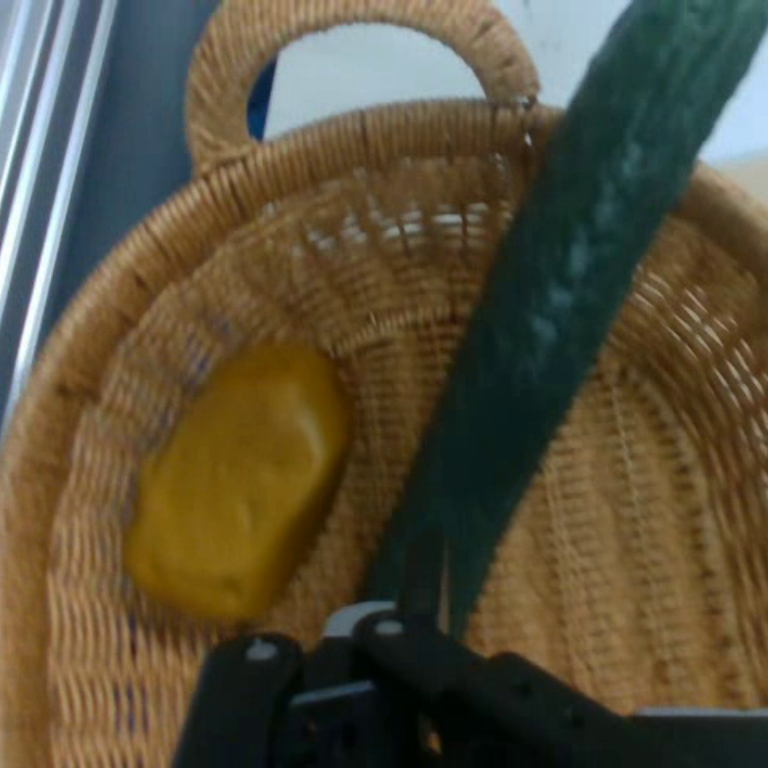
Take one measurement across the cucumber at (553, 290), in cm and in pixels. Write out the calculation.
Actual span ≈ 3.6 cm
Edge pixels: (496, 261), (612, 320)
Span in pixels = √((612 − 496)² + (320 − 261)²) = 130 px
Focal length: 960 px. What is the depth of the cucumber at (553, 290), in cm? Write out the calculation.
Distance from the camera = focal length × actual span / span in pixels = 960 × 3.6 / 130 = 26.6 cm
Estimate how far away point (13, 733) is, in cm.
27.8
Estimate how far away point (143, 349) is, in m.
0.32
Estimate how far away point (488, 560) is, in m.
0.29
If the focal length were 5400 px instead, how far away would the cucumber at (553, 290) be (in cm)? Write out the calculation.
Distance from the camera = focal length × actual span / span in pixels = 5400 × 3.6 / 130 = 149.5 cm
